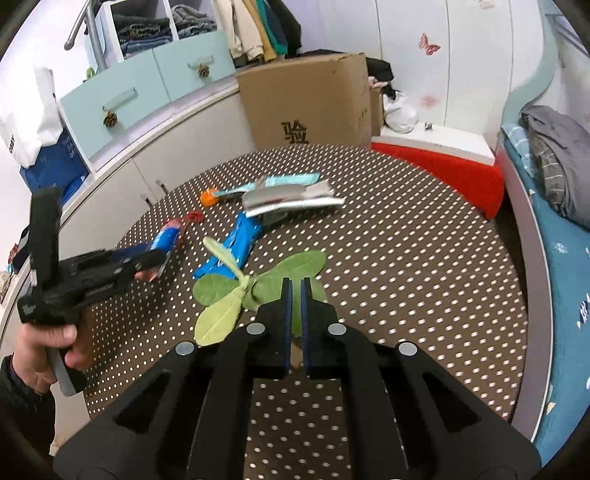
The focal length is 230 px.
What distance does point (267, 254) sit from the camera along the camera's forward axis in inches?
9.35

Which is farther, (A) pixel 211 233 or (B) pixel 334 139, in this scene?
(B) pixel 334 139

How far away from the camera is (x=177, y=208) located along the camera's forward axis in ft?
1.110

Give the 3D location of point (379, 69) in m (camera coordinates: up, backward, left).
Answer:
(0.798, -0.889, -0.423)

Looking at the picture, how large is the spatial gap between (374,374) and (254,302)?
0.153 meters

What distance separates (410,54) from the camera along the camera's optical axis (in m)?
0.856

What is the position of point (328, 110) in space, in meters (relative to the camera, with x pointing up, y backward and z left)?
(0.397, -0.692, -0.111)

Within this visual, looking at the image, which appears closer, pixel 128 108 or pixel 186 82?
pixel 128 108

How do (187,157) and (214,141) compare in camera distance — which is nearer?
(187,157)

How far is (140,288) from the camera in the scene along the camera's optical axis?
23.3 centimetres

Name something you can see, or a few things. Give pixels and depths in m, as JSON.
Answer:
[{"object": "leafy twig", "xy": [258, 288], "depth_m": 0.202}, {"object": "desk", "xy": [406, 259], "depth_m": 0.198}]

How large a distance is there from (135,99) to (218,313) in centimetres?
76.7

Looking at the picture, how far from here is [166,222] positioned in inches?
12.58

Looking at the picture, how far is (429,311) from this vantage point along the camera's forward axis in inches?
6.18

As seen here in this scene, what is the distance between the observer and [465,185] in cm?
91.4

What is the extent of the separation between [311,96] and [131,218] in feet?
2.304

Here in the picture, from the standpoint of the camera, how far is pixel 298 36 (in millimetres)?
884

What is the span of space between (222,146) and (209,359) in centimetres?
88.0
